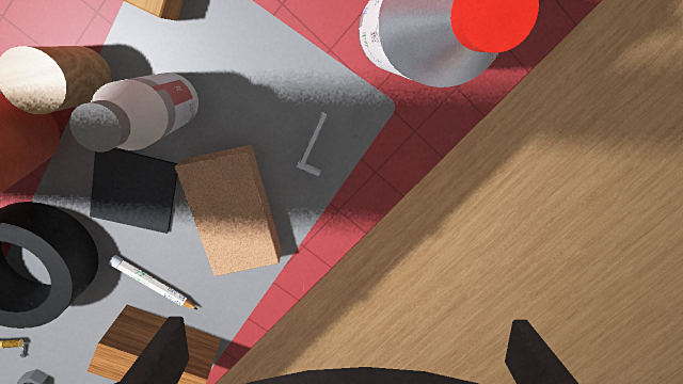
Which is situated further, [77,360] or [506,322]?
[506,322]

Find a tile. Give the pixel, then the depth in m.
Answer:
(133, 189), 0.389 m

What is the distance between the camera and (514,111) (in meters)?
1.270

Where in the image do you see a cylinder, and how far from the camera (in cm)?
[51,77], 29.0 cm

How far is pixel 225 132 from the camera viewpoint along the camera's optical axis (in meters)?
0.379

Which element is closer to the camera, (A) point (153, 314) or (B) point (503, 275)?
(A) point (153, 314)

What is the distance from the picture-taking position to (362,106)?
1.238 ft

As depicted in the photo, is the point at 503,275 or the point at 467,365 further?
the point at 467,365

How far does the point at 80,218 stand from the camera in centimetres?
40.1

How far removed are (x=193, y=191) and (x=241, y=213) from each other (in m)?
0.048

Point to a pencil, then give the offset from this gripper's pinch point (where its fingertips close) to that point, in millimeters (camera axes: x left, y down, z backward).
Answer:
[151, 282], offset (202, 55, -312)

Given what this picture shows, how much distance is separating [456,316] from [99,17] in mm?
1495

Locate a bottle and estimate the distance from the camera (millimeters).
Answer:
(433, 40), 186 millimeters

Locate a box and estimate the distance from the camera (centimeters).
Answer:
[231,209], 37.6 centimeters

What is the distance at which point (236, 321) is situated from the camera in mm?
454

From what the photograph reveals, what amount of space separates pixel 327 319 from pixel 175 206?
1.205 meters

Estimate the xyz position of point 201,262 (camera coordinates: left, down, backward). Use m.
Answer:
(0.150, 0.076, -0.426)

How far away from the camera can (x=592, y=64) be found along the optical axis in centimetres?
123.1

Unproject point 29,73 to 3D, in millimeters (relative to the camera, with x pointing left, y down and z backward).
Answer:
(225, -86, -288)

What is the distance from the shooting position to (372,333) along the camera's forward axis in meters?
1.541

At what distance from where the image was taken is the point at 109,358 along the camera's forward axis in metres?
0.389

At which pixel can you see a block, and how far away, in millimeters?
(136, 338), 406 millimeters

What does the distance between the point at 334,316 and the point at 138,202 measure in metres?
1.214
